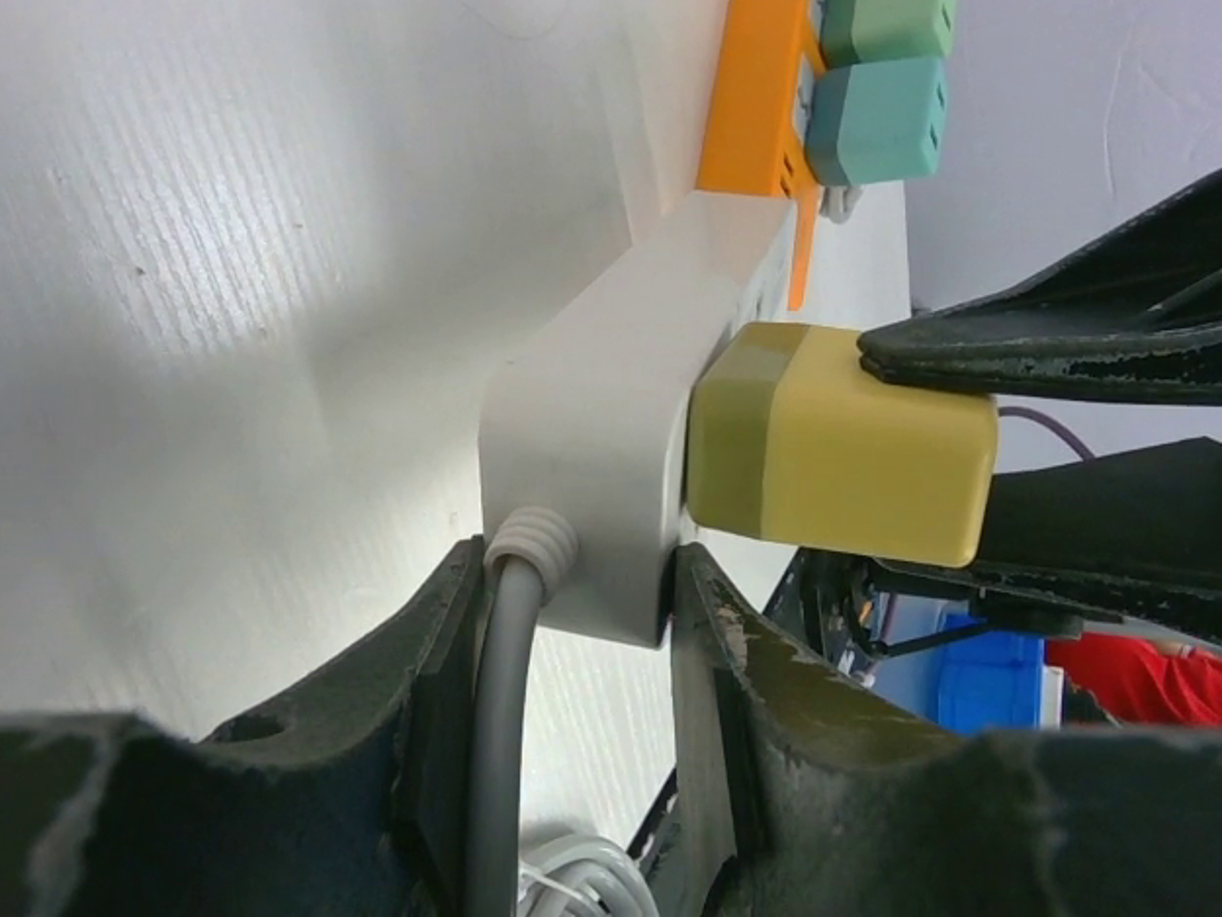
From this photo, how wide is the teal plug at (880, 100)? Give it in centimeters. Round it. roughly 5 centimeters
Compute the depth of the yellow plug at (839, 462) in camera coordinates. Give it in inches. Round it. roughly 5 inches
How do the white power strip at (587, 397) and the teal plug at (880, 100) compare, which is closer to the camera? the white power strip
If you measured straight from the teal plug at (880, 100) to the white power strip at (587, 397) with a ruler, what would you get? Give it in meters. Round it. roughly 0.24 meters
